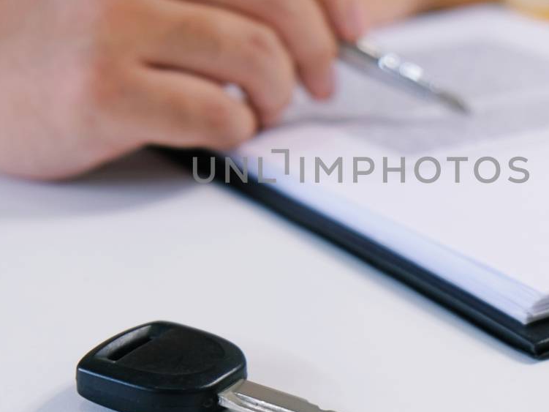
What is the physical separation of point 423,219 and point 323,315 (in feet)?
0.21

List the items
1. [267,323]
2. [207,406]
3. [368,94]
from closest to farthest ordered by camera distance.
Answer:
[207,406] < [267,323] < [368,94]

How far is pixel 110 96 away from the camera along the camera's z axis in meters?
0.51

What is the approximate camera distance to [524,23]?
2.48 ft

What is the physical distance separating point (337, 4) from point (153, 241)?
7.5 inches

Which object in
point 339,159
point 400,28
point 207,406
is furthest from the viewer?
point 400,28

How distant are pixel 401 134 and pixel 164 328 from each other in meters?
0.22

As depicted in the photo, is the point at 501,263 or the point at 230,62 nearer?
the point at 501,263

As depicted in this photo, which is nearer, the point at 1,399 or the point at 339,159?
the point at 1,399

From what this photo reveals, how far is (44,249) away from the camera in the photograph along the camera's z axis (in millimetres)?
472

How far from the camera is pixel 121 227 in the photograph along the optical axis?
19.4 inches

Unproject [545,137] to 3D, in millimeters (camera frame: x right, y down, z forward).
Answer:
(135, -34, 511)

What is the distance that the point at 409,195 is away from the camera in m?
0.46

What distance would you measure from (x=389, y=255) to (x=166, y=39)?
17 cm

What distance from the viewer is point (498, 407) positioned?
33 cm

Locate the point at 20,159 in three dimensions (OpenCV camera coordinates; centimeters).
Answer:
(-13, -2, 54)

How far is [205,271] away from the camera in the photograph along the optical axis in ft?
1.44

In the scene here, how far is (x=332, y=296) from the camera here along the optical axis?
411 mm

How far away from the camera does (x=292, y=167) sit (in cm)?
50

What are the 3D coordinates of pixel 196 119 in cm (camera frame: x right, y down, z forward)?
(-4, -4, 52)

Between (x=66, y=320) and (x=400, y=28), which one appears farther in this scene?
(x=400, y=28)

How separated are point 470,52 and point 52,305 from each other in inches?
14.7

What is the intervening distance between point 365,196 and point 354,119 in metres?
0.12
